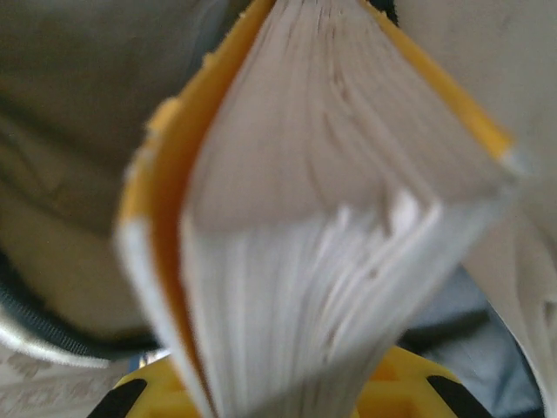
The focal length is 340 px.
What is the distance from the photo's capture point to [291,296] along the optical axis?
0.190 feet

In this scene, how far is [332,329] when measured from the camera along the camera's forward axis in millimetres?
60

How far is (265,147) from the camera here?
65 mm

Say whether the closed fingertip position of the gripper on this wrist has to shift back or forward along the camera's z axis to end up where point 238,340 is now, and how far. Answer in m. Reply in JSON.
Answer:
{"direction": "back", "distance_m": 0.035}

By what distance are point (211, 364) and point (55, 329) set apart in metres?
0.090

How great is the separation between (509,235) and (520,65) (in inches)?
3.06

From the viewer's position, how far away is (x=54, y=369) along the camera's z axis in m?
0.631

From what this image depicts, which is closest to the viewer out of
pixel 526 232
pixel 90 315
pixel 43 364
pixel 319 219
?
pixel 319 219

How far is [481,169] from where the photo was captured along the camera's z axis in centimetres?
6.3

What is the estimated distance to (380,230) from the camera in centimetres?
5.8

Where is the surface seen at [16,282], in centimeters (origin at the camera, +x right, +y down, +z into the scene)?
(-8.7, 2.4, 11.0)

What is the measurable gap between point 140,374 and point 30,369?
29.20 inches

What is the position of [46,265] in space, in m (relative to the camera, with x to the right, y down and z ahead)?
(-0.088, 0.021, 0.126)

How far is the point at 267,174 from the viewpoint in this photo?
6.1 cm

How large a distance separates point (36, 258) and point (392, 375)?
126 mm

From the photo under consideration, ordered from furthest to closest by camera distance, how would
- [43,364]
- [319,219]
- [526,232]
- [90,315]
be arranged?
[43,364] → [526,232] → [90,315] → [319,219]

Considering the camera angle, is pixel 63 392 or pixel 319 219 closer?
pixel 319 219

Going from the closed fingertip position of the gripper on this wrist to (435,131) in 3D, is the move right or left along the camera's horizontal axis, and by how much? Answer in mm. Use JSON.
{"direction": "right", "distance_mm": 30}

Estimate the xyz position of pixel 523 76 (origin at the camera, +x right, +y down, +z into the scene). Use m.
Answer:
(0.109, -0.059, 0.150)

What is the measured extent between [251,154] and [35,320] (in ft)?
0.335

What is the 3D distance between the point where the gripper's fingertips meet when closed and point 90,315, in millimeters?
87

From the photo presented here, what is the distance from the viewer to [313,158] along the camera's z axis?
0.063 m

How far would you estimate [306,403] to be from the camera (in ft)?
0.213

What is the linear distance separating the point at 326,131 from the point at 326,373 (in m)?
0.046

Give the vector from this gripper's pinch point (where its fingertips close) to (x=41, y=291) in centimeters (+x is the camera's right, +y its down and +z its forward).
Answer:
(-8.6, -0.6, 2.6)

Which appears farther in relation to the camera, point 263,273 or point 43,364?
point 43,364
